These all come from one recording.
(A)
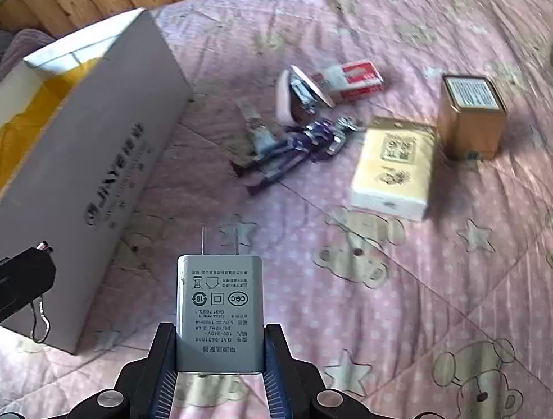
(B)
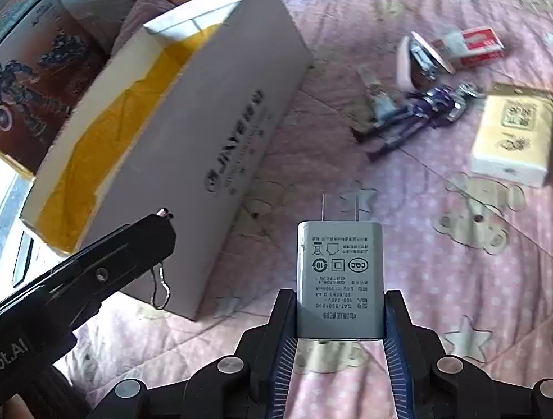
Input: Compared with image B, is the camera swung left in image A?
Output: no
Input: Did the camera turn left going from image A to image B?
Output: yes
